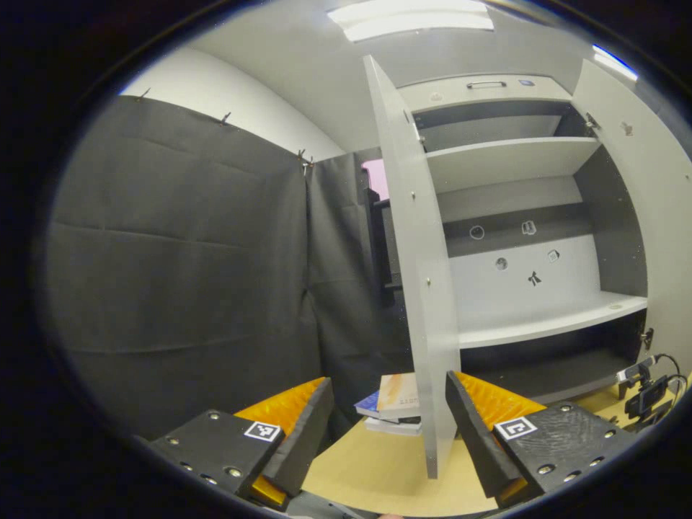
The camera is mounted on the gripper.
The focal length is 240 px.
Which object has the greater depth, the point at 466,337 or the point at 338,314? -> the point at 338,314
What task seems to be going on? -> The gripper seems to be working at the open cabinet, perhaps opening or closing its door, though the exact task isn't clear.
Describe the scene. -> A two-jaw gripper with black and orange fingers points toward an open, light-coloured cabinet with mostly empty shelves. A few books are stacked on a wooden surface beside the open door. Dark fabric hangs across the left side, and there is a lit ceiling light above.
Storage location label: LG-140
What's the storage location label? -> The storage location label is LG-140.
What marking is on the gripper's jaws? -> Each jaw has a square black-and-white tag on it.
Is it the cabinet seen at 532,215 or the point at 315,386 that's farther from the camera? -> the cabinet seen at 532,215
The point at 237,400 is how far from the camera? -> 27.4 inches
